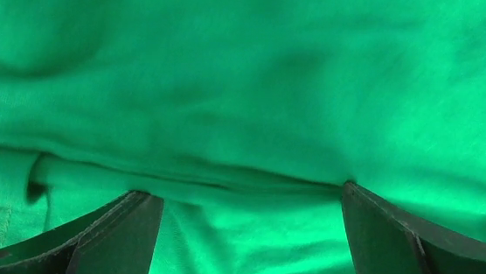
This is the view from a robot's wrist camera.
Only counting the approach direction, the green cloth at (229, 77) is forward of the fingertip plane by one inch.
